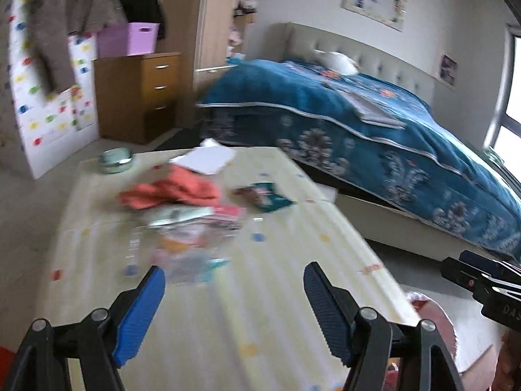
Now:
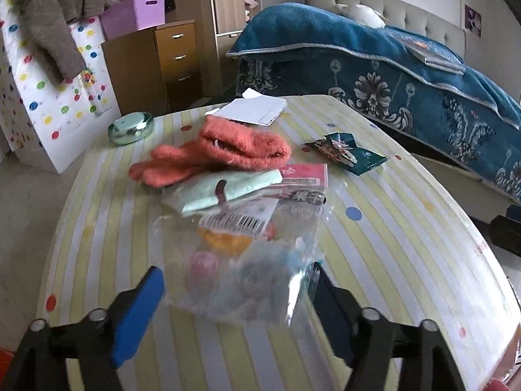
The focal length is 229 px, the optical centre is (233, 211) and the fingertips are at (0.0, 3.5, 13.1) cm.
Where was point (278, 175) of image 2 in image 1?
[210, 210]
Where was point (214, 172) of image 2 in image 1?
[172, 204]
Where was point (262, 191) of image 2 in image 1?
[198, 219]
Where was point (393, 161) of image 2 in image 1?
[303, 204]
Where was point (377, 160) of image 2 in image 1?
[286, 204]
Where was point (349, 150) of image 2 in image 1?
[265, 196]
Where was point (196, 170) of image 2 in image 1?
[162, 201]
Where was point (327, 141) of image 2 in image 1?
[252, 188]
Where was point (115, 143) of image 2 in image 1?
[104, 171]
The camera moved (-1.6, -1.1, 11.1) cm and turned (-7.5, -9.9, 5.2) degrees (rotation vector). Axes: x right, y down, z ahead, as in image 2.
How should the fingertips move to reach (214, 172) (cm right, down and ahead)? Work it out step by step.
In image 1: (172, 204)
Lens distortion: small
Without the rotation = (172, 204) rotated by (7.5, 9.9, -5.2) degrees = (211, 178)
Disparity in y = 178 - 172 = 6 px, too small to triangulate
Depth ~ 17.0 cm
Right of the camera = (x - centre x) * depth / focal length = (214 - 233) * 17.0 / 229 = -1.4 cm
Down from the camera = (y - centre y) * depth / focal length = (172 - 211) * 17.0 / 229 = -2.9 cm
From the fingertips = (right, down, depth) - fingertips = (-1.4, -2.9, 17.0) - (0.0, 3.5, 13.1) = (-1.4, -6.4, 3.9) cm
Between the fingers? no
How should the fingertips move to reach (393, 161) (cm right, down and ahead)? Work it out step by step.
In image 1: (303, 204)
Lens distortion: too large to triangulate
Depth ~ 21.1 cm
Right of the camera ~ 18.3 cm
Down from the camera ~ -5.8 cm
From the fingertips = (right, down, depth) - fingertips = (18.3, -5.8, 21.1) - (0.0, 3.5, 13.1) = (18.3, -9.3, 8.0) cm
Between the fingers? no
